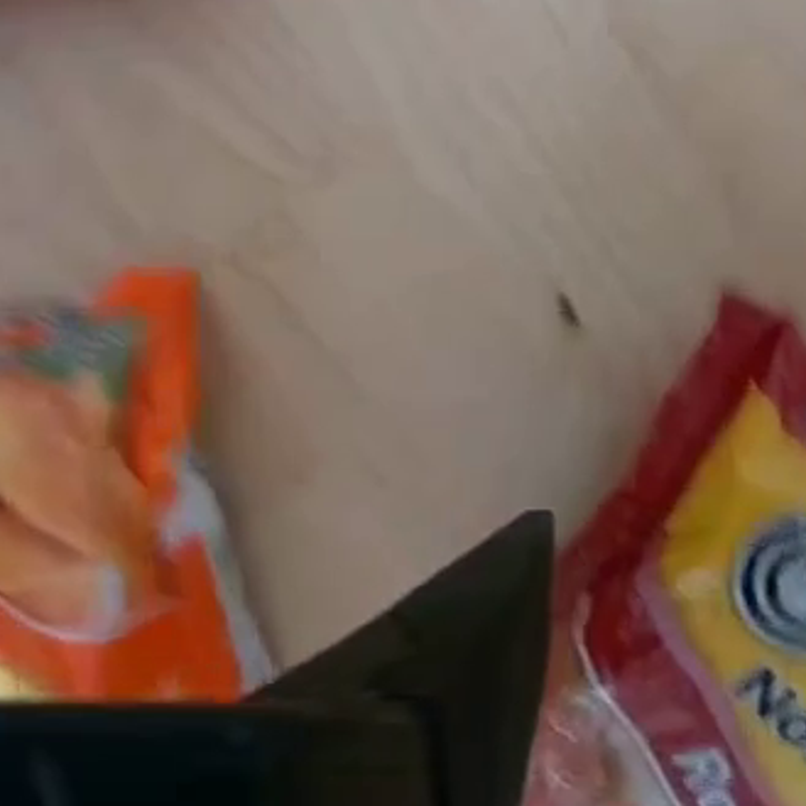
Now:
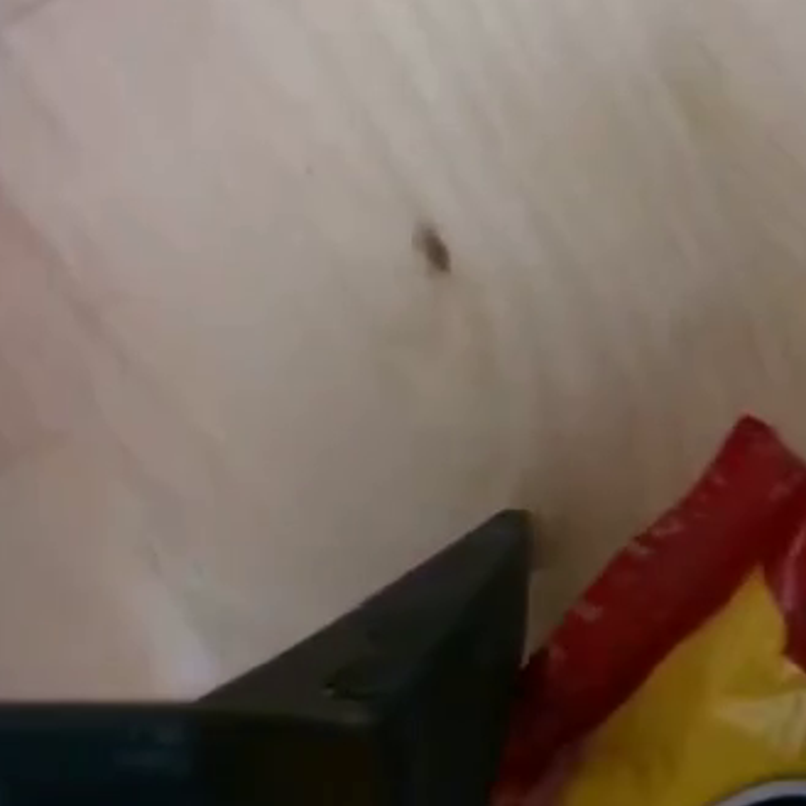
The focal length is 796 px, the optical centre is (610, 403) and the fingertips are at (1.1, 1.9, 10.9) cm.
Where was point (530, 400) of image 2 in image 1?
[637, 396]
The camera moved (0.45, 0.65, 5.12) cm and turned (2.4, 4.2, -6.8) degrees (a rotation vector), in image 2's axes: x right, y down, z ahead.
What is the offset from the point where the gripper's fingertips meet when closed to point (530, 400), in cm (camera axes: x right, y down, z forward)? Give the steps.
Match in image 1: (637, 396)
Lens distortion: small
Corrected for the turn = (637, 396) rotated by (-2.4, -4.2, 6.8) degrees = (577, 429)
Shift in x = 577 − 530 = 47 px
Pixels from centre = 577 − 610 = -33 px
Depth = (focal length × move right − pixels from centre × move ahead) / shift = (796 × 0.45 − (-33) × 5.12) / 47 = (358.2 − (-168.96)) / 47 = 527.16 / 47 = 11.2 cm
Right of the camera = (x − centre x) × depth / focal length = (530 − 610) × 11.2 / 796 = -1.1 cm
Down from the camera = (y − centre y) × depth / focal length = (400 − 403) × 11.2 / 796 = 0.0 cm
Offset = (right, down, depth) − fingertips = (-1.1, 0.0, 11.2) − (1.1, 1.9, 10.9) = (-2.2, -1.9, 0.3) cm
Between the fingers? maybe
